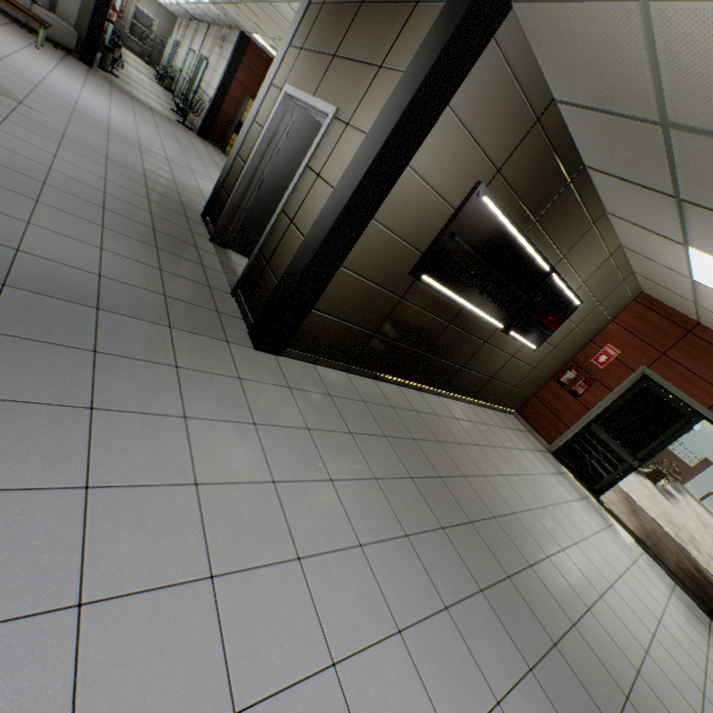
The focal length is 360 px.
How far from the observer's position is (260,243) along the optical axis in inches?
151

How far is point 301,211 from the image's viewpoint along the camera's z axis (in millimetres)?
3457

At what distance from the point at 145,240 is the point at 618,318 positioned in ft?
25.6

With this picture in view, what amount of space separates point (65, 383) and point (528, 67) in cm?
398

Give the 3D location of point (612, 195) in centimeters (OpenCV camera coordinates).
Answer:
(286, -180, 399)

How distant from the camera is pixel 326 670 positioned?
164 centimetres

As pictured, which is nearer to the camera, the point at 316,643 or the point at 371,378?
the point at 316,643

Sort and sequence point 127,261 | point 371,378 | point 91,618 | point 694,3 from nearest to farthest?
point 91,618 → point 694,3 → point 127,261 → point 371,378

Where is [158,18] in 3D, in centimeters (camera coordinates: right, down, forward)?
(-1225, -2094, 2208)

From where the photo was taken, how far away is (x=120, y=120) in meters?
7.32

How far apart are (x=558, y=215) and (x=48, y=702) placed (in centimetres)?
528

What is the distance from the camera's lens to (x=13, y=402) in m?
1.74

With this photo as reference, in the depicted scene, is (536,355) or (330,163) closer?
(330,163)

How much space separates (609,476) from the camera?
6488 millimetres

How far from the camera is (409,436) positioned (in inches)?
157

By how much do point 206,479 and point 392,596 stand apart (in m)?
1.33

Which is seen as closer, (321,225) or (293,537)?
(293,537)

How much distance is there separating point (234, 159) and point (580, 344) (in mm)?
6871

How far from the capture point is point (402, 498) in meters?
3.01

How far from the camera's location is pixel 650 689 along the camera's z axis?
9.83 feet

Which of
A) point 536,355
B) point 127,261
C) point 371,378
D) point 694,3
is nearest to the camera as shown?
point 694,3

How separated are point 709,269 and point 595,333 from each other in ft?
9.91

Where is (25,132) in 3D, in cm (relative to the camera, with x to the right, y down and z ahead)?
(-390, -264, 420)
